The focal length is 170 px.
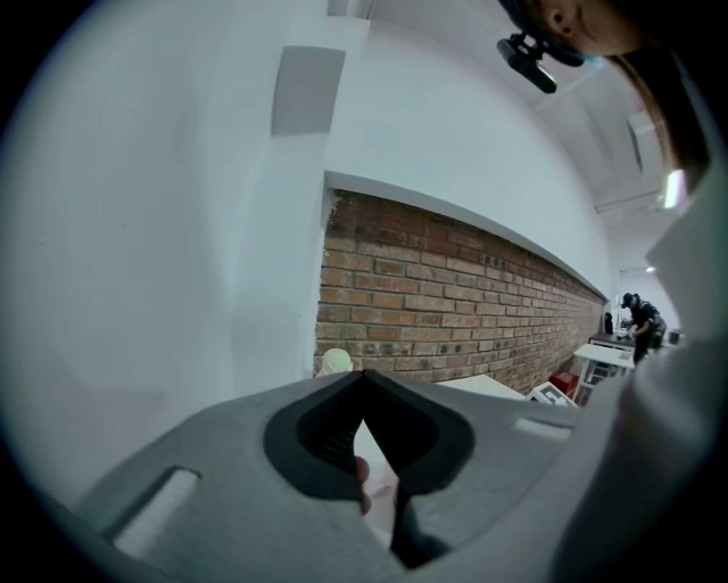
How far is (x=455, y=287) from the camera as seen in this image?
65.6 centimetres

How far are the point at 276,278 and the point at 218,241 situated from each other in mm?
135

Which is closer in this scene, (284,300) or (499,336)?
(284,300)

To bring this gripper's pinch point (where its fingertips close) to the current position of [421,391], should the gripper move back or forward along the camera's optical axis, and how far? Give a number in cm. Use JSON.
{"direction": "back", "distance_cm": 3.2}

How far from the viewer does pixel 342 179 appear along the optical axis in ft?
1.42

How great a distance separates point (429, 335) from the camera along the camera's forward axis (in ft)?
2.07

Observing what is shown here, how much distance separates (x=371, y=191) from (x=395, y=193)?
74 mm

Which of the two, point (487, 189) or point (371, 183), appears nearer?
point (371, 183)

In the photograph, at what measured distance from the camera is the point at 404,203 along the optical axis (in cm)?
54.2

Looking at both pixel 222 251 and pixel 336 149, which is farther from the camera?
pixel 336 149

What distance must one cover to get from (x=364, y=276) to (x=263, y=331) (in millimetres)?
353

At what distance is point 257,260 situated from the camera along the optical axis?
32.2 cm

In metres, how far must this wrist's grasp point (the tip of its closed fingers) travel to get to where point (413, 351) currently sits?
0.57

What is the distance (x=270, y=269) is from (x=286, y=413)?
32.7 cm

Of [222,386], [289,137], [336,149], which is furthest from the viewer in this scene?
[336,149]

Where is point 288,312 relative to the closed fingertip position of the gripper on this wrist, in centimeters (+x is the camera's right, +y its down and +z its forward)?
(-16.2, -0.4, 22.6)

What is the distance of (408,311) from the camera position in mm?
611

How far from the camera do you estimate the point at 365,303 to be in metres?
0.57

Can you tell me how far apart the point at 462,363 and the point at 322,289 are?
2.221ft

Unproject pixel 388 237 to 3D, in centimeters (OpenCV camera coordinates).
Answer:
(8.9, -18.2, 59.1)

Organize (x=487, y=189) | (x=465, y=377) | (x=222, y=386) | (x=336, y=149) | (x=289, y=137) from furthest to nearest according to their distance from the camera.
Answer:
1. (x=465, y=377)
2. (x=487, y=189)
3. (x=336, y=149)
4. (x=289, y=137)
5. (x=222, y=386)

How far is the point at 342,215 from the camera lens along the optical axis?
555 mm

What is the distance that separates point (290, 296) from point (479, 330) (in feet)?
2.59

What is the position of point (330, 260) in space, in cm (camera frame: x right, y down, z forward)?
(-10.7, -9.3, 54.8)

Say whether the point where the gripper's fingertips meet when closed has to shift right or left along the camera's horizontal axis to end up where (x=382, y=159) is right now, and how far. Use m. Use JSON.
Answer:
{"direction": "right", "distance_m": 0.047}

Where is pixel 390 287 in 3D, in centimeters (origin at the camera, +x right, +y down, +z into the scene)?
(9.6, -0.4, 59.3)

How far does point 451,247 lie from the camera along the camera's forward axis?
65.1 cm
